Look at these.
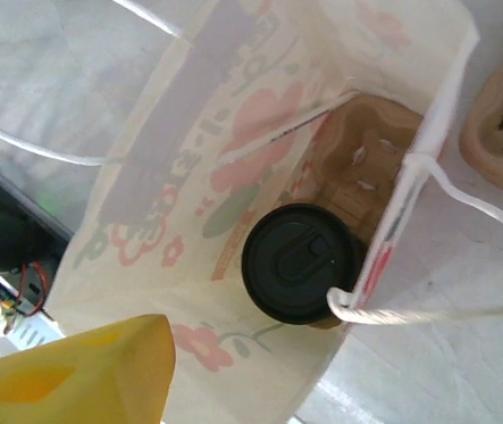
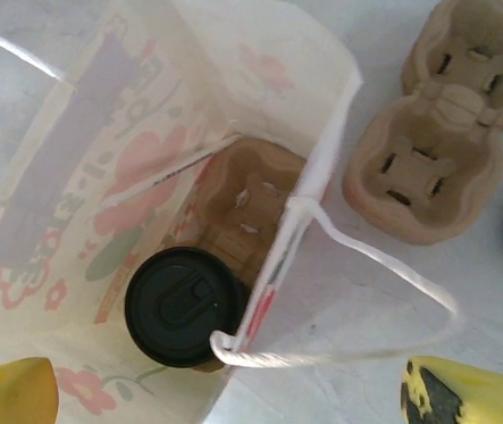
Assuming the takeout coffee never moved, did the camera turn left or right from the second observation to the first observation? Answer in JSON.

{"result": "left"}

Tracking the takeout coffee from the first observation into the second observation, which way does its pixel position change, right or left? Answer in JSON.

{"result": "left"}

